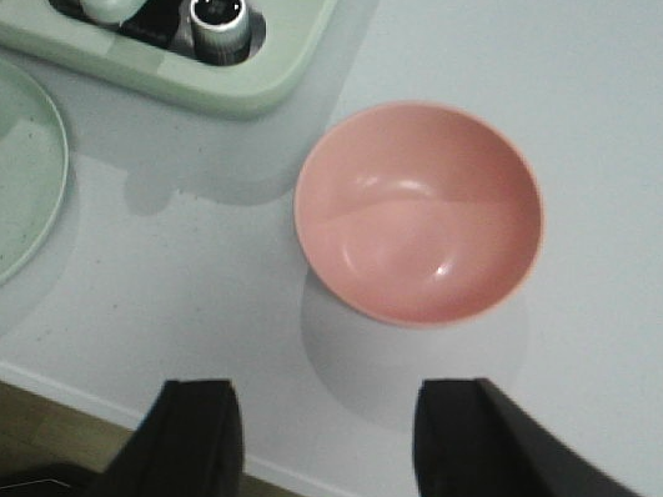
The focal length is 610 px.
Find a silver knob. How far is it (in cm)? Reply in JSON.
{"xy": [219, 6], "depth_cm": 34.1}
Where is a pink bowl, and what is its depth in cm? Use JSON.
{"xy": [418, 205], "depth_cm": 37.9}
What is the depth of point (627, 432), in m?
0.349
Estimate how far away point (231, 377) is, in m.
0.354
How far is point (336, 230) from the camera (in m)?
0.353
